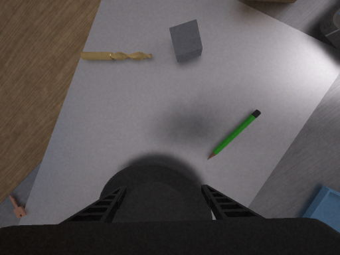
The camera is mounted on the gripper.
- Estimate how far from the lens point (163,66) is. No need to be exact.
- Around 0.24 meters.
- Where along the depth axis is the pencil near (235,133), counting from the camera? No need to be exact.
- It's roughly 0.23 meters from the lens.
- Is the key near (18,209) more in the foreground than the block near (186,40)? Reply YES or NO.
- NO
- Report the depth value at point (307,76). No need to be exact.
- Estimated at 0.22 meters.
